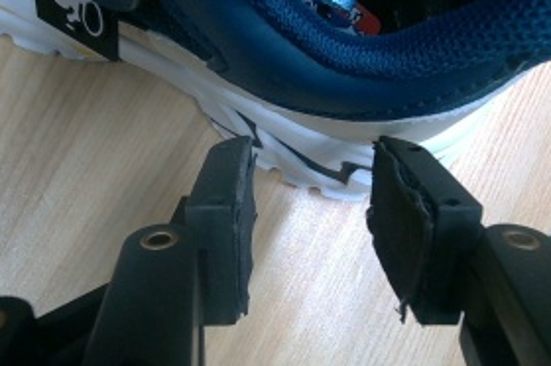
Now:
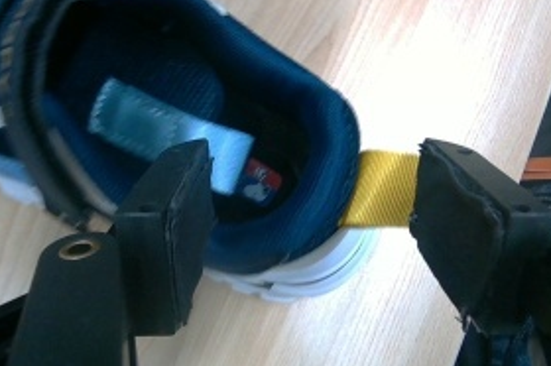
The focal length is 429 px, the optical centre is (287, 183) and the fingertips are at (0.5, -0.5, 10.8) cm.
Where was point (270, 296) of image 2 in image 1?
[331, 194]
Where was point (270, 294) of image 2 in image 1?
[332, 190]
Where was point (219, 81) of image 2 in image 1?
out of view
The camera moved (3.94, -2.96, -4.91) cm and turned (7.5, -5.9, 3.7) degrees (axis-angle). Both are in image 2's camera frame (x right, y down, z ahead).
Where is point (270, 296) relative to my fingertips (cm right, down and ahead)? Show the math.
In image 1: (331, 194)
Lens distortion: small
Corrected for the turn = (331, 194) rotated by (-7.5, 5.9, -3.7) degrees = (380, 247)
Shift in x = 380 - 270 = 110 px
Pixels from centre = 380 - 287 = 93 px
Depth = (focal length × move right - pixels from centre × move ahead) / shift = (429 × 3.94 - 93 × (-4.91)) / 110 = (1690.26 - (-456.63)) / 110 = 2146.89 / 110 = 19.5 cm
Right of the camera = (x - centre x) × depth / focal length = (270 - 287) × 19.5 / 429 = -0.8 cm
Down from the camera = (y - centre y) × depth / focal length = (296 - 183) × 19.5 / 429 = 5.1 cm
From the fingertips = (right, down, depth) - fingertips = (-0.8, 5.1, 19.5) - (0.5, -0.5, 10.8) = (-1.3, 5.6, 8.7) cm
Is that point where the fingertips would close? no
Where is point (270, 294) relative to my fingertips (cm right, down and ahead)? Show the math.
In image 1: (332, 190)
Lens distortion: small
Corrected for the turn = (332, 190) rotated by (-7.5, 5.9, -3.7) degrees = (380, 243)
Shift in x = 380 - 270 = 110 px
Pixels from centre = 380 - 287 = 93 px
Depth = (focal length × move right - pixels from centre × move ahead) / shift = (429 × 3.94 - 93 × (-4.91)) / 110 = (1690.26 - (-456.63)) / 110 = 2146.89 / 110 = 19.5 cm
Right of the camera = (x - centre x) × depth / focal length = (270 - 287) × 19.5 / 429 = -0.8 cm
Down from the camera = (y - centre y) × depth / focal length = (294 - 183) × 19.5 / 429 = 5.0 cm
From the fingertips = (right, down, depth) - fingertips = (-0.8, 5.0, 19.5) - (0.5, -0.5, 10.8) = (-1.3, 5.5, 8.7) cm
Is that point where the fingertips would close? no
